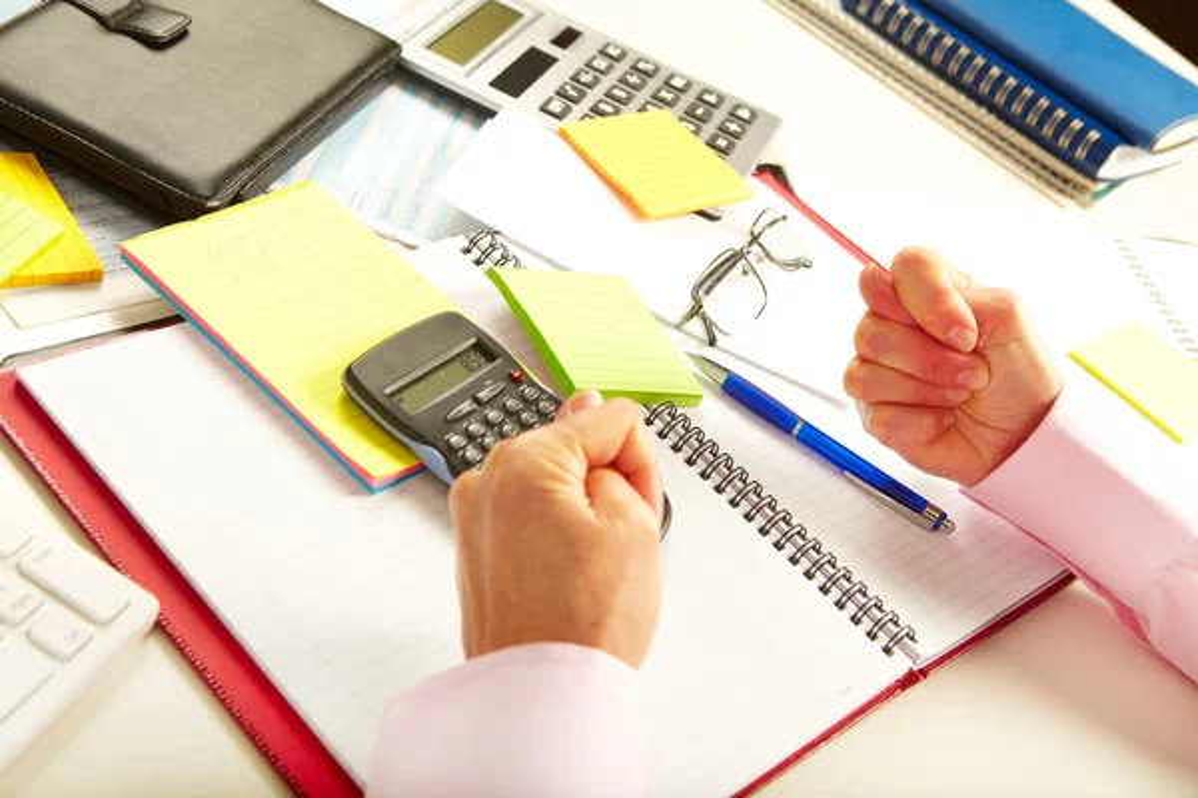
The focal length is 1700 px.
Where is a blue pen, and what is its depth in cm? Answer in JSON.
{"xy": [829, 449], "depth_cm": 58.3}
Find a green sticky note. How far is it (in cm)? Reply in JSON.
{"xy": [598, 336], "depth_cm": 58.3}
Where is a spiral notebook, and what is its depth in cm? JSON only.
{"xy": [412, 599], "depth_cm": 50.2}
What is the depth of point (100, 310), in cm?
56.0
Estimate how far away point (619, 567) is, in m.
0.458
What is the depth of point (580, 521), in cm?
45.7
